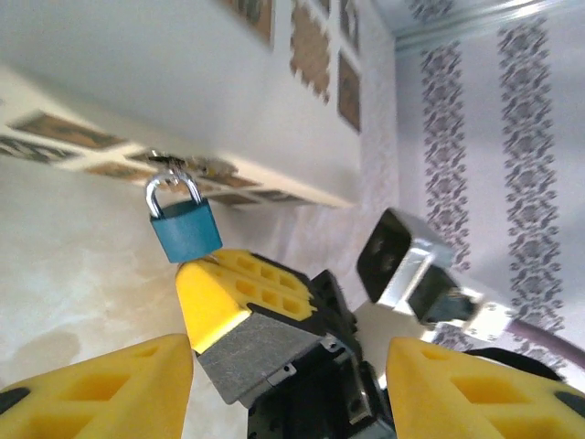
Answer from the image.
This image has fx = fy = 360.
Looking at the photo, should the gripper move up or down to increase its distance from the patterned card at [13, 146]?
(A) down
(B) up
(A) down
Horizontally in the photo, is the path from the padlock to the patterned card to the right or to the left?
(A) right
(B) left
(B) left
Moving the padlock toward the patterned card: up or down, as seen in the picture?
(A) down
(B) up
(B) up
